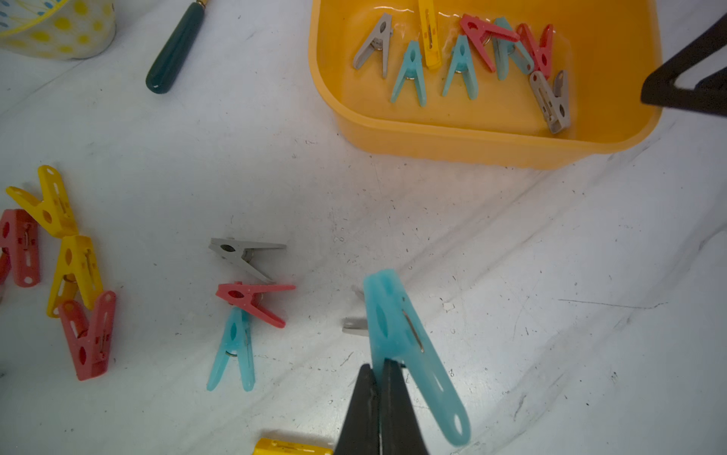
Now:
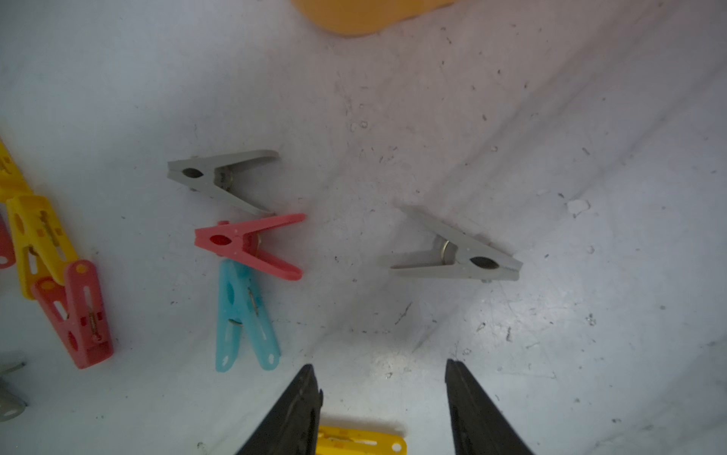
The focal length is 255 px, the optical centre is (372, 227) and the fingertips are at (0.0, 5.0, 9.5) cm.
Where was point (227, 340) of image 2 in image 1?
[218, 367]
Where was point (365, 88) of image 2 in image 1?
[345, 219]
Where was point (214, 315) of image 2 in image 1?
[214, 346]
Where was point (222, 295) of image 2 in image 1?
[227, 333]
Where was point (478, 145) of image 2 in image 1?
[402, 264]
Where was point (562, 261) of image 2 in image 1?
[439, 336]
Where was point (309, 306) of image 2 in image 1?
[284, 347]
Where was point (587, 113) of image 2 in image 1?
[455, 259]
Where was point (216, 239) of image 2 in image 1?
[232, 293]
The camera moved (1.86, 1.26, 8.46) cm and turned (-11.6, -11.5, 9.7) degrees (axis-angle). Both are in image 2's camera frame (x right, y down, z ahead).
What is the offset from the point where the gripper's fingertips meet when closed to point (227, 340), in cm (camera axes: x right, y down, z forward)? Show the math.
Same point in image 1: (218, 367)
Lens distortion: small
Corrected for the turn = (218, 367) rotated by (11.6, 11.5, -9.7) degrees = (307, 313)
Shift in x = 307 − 227 = 80 px
Pixels from centre = 307 − 372 = -65 px
Depth = (focal length × move right − pixels from centre × move ahead) / shift = (255 × 1.86 − (-65) × 8.46) / 80 = (474.3 − (-549.9)) / 80 = 1024.2 / 80 = 12.8 cm
Right of the camera ≈ -7.3 cm
Down from the camera ≈ 5.3 cm
From the fingertips = (right, down, depth) − fingertips = (-7.3, 5.3, 12.8) − (0.0, 5.0, 9.5) = (-7.3, 0.3, 3.3) cm
Would the fingertips close on that exact spot? no
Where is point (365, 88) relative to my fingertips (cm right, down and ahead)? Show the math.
Same point in image 1: (345, 219)
Lens distortion: small, but non-square pixels can throw off triangulation
Depth ≈ 11.7 cm
Right of the camera ≈ -0.4 cm
Down from the camera ≈ -6.0 cm
From the fingertips = (right, down, depth) − fingertips = (-0.4, -6.0, 11.7) − (0.0, 5.0, 9.5) = (-0.4, -11.0, 2.2) cm
Would the fingertips close on that exact spot? no
